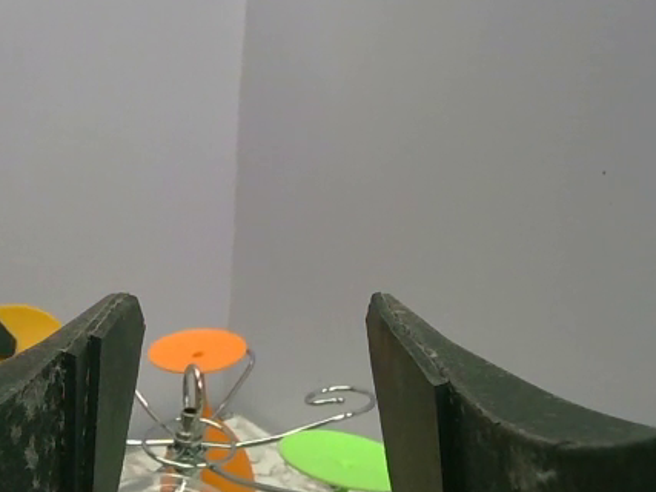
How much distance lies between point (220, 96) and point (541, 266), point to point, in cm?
~54.0 centimeters.
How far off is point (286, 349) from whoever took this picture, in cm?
~96.4 centimeters.
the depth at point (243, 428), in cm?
~100.1 centimeters.
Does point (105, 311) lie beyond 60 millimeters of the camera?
Yes.
